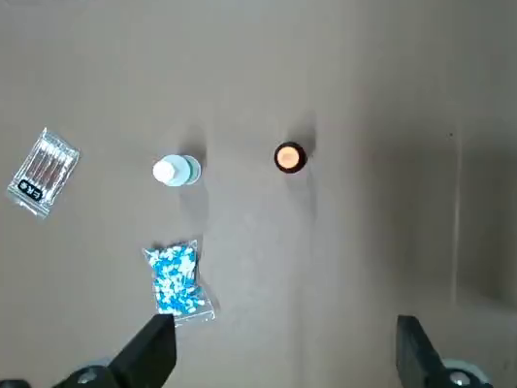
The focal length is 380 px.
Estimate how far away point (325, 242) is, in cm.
61.4
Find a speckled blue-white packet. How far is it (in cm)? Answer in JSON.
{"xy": [180, 295], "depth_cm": 62.2}
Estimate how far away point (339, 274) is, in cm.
61.9
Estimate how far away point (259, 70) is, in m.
0.591
